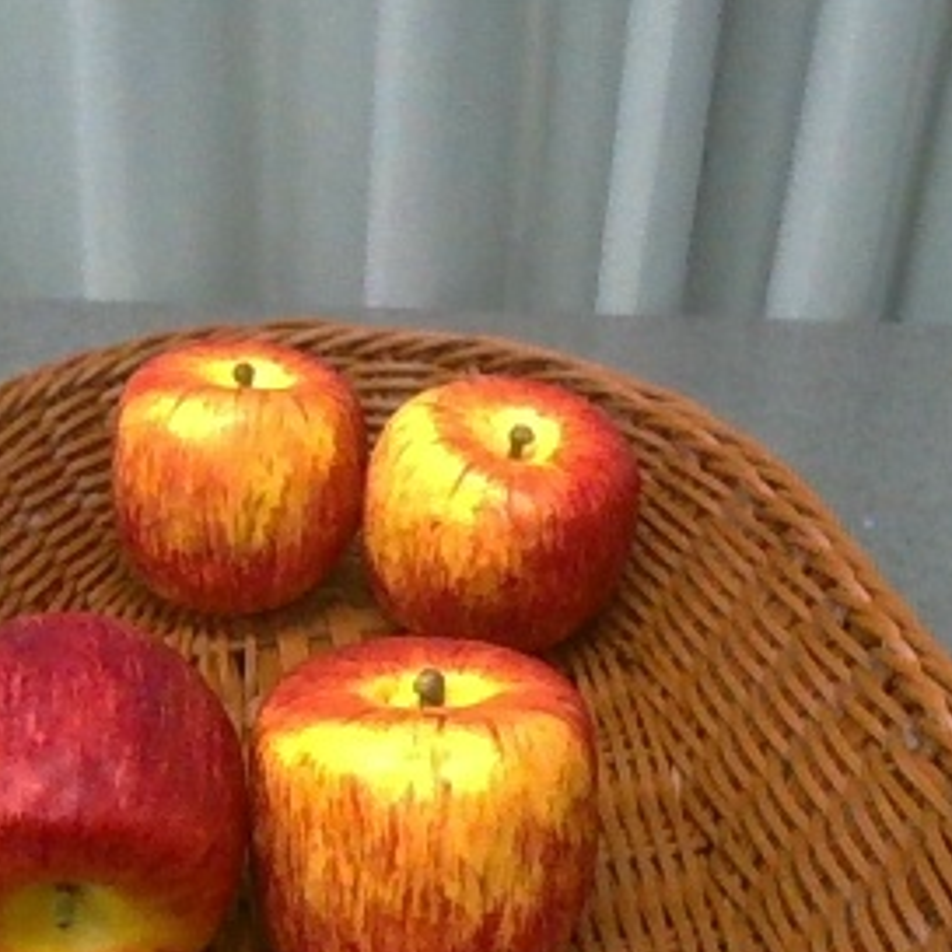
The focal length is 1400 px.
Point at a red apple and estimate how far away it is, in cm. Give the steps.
Location: (236, 470)
Edge pixels: (238, 337), (238, 614)
Size in pixels = 614 - 337 = 277 px
Physical size ≈ 7.7 cm
Distance from the camera = focal length * physical size / size in pixels = 1400 * 7.7 / 277 = 38.9 cm
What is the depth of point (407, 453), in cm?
35.1
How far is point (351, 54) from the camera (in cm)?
63.0
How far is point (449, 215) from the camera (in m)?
0.657
